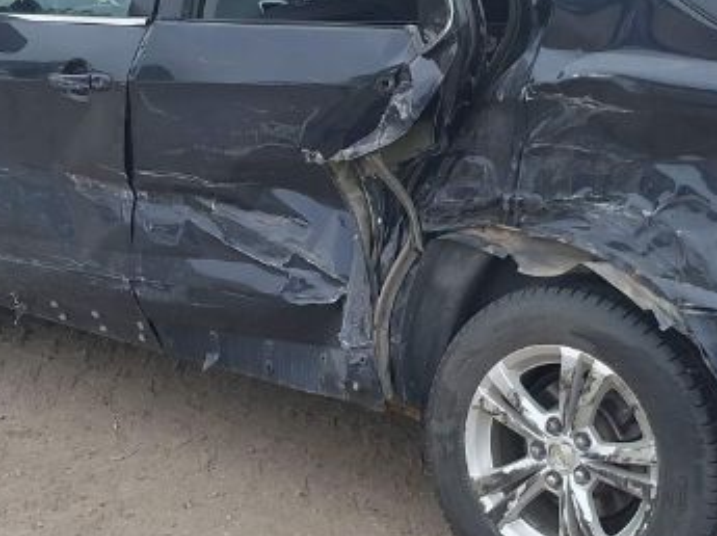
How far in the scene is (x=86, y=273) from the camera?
4.21 metres

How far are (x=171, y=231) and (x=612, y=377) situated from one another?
1.36 metres

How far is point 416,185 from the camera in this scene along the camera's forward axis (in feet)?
11.5

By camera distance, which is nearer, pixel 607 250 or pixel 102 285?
pixel 607 250

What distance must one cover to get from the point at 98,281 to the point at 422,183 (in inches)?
45.9

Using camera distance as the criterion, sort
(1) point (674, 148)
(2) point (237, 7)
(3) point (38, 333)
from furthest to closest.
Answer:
(3) point (38, 333) → (2) point (237, 7) → (1) point (674, 148)

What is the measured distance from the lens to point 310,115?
3582 millimetres

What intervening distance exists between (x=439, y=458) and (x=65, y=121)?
1.47 metres

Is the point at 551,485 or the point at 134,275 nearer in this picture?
the point at 551,485

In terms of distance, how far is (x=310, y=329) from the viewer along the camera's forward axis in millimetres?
3768

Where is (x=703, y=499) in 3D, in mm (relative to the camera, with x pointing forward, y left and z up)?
(3103, -741, -497)

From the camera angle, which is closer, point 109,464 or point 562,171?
point 562,171

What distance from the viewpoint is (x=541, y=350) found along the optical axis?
329cm

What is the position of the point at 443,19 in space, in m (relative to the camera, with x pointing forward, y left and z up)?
(3.39, -0.20, 0.59)

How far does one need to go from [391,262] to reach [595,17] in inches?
31.8

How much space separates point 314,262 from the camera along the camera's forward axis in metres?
3.71

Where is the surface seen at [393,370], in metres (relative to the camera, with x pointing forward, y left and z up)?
(3.67, -0.09, -0.26)

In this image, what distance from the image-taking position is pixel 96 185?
13.4 ft

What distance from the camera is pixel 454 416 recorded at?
347 centimetres

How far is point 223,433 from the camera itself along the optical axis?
4491mm

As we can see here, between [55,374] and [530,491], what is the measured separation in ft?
6.83

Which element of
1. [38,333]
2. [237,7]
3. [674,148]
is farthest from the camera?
[38,333]

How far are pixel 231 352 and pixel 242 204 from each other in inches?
17.3
